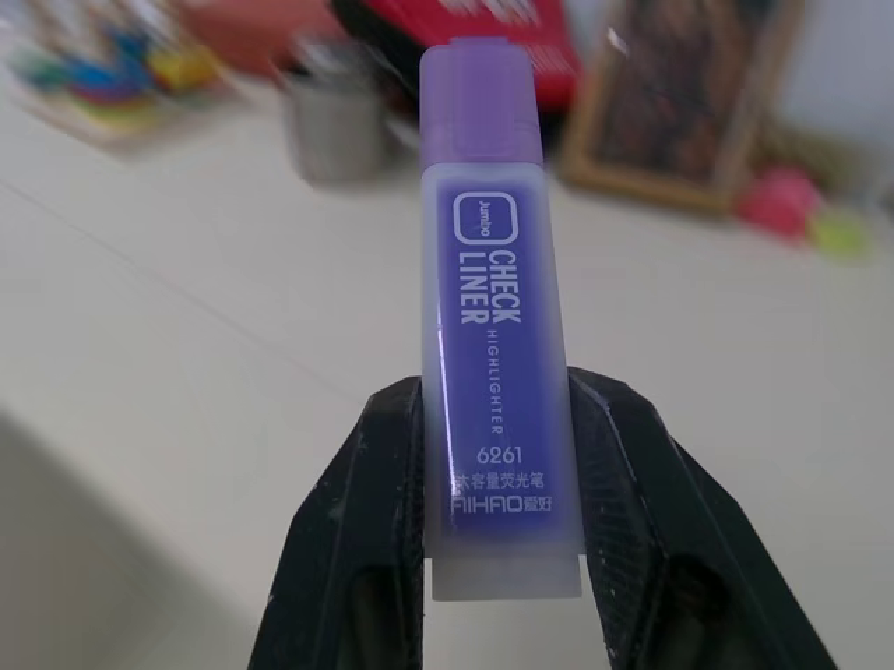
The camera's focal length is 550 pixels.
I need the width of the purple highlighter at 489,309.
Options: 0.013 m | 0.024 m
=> 0.024 m
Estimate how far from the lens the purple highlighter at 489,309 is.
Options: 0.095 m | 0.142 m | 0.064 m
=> 0.095 m
